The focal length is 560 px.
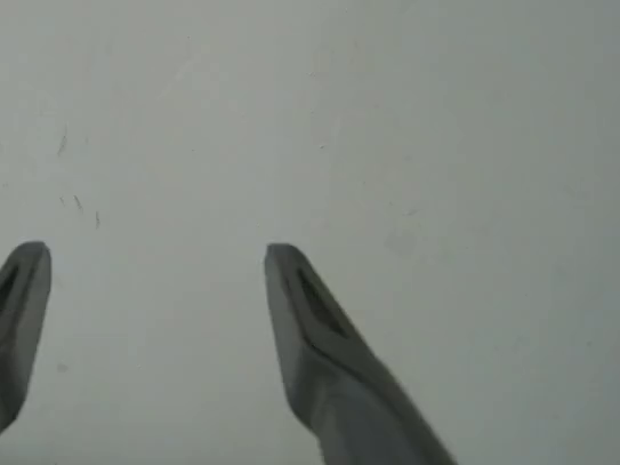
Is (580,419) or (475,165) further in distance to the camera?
(580,419)

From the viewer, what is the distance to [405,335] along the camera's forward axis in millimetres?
526

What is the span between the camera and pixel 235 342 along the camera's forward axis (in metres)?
0.506

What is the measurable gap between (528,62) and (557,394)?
0.937 ft

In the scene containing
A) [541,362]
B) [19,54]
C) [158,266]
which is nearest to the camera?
[19,54]

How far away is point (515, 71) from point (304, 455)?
0.373 meters

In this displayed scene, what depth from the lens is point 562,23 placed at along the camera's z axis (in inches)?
18.89

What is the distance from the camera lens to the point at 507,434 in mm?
566

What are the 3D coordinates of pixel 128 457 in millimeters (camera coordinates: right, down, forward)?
(-170, 215, 524)

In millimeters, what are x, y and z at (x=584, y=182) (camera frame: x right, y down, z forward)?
(212, -42, 514)

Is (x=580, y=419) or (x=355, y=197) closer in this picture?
(x=355, y=197)

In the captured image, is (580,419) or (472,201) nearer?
(472,201)

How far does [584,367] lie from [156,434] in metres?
0.376

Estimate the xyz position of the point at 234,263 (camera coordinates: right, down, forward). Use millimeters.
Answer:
(-65, 27, 485)

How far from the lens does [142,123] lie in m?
0.441

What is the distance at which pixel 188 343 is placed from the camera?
500 mm

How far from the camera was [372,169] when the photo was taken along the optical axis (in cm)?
48.2

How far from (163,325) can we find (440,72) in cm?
30.8

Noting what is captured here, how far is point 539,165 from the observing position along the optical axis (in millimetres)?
504

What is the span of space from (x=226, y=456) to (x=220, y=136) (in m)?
0.298

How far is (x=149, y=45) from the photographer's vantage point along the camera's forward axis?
426 millimetres

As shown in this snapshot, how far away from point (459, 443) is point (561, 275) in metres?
0.172

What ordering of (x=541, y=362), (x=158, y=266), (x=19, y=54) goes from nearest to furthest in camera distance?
(x=19, y=54) < (x=158, y=266) < (x=541, y=362)
